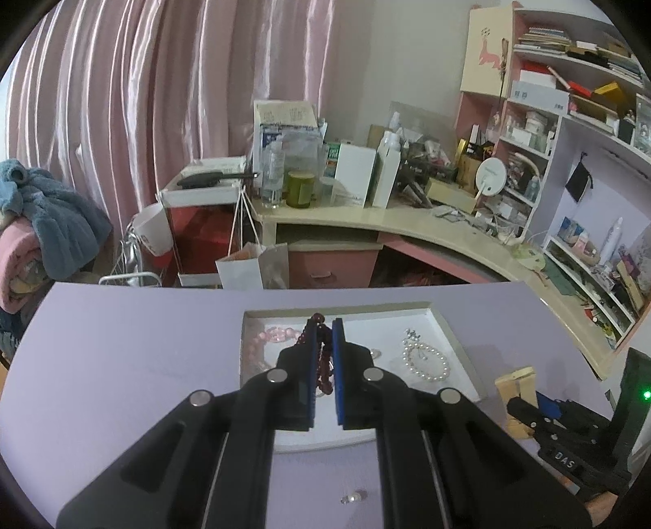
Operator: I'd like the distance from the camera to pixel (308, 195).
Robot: 68 centimetres
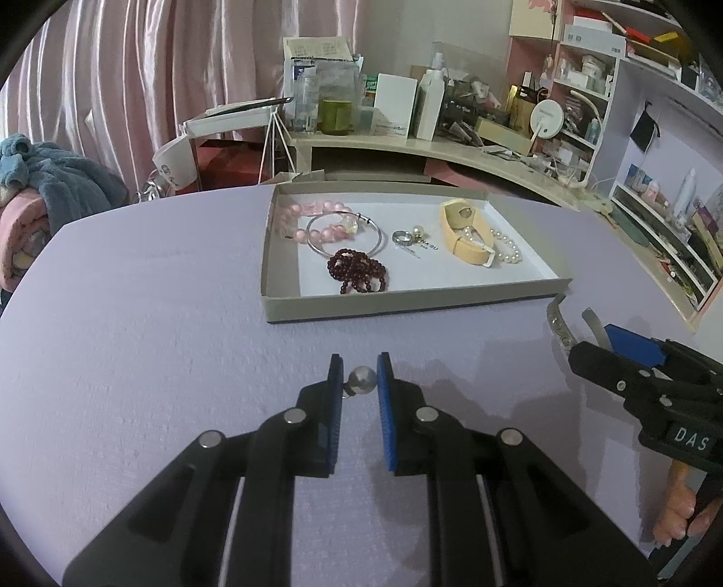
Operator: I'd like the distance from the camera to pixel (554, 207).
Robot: 46 centimetres
